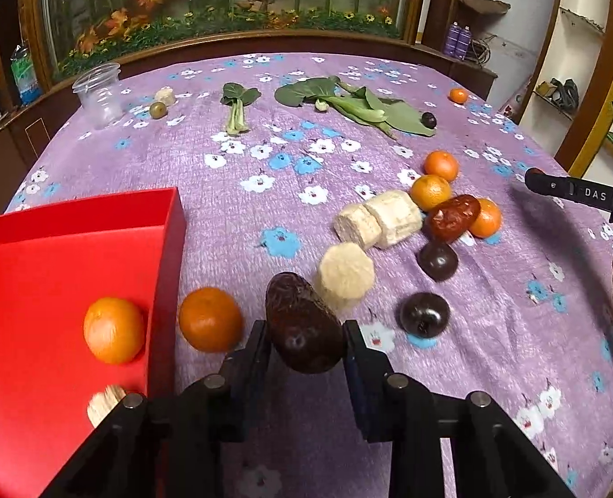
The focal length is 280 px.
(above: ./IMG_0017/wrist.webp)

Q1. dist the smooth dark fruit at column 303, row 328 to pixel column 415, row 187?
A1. 0.155 meters

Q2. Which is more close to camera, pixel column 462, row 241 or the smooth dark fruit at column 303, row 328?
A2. The smooth dark fruit at column 303, row 328

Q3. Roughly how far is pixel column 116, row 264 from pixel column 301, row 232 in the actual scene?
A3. 0.131 meters

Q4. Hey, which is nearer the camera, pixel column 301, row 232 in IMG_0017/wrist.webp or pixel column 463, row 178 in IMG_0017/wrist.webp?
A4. Pixel column 301, row 232 in IMG_0017/wrist.webp

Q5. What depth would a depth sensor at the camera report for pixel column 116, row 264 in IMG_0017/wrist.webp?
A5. 0.155 meters

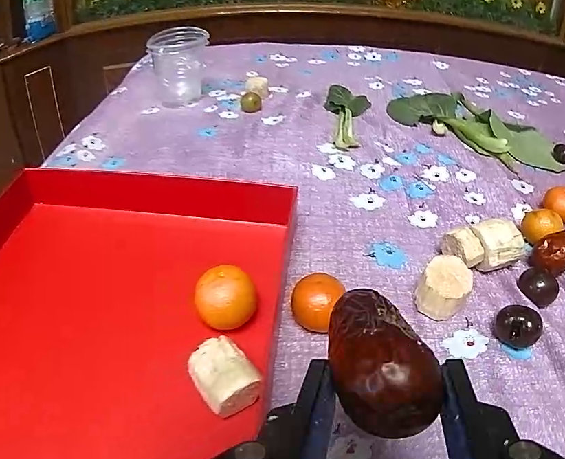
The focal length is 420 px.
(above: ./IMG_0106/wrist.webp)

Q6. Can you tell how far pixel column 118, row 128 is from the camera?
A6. 0.455 meters

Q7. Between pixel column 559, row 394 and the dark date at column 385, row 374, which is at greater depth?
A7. Pixel column 559, row 394

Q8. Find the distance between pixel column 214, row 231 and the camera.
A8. 0.299 meters

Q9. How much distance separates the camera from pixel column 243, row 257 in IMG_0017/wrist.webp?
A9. 0.172 meters

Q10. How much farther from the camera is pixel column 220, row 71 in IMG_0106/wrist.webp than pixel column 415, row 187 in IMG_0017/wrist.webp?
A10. 0.398 meters

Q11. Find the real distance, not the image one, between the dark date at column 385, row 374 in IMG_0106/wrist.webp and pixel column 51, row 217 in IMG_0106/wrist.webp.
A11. 0.306 meters

